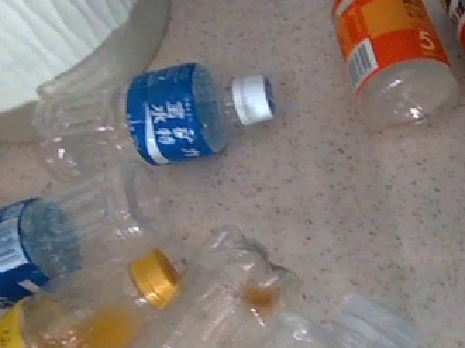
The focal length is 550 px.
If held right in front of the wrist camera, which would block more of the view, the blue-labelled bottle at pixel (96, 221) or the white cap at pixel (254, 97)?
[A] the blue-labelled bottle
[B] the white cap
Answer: [A]
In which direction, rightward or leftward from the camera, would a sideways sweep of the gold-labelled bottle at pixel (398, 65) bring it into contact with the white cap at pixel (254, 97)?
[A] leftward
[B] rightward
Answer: [A]
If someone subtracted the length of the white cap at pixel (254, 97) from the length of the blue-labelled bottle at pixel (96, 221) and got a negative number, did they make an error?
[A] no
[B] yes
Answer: [B]
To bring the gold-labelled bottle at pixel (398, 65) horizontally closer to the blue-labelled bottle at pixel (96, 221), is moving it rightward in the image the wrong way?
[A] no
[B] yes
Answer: [B]
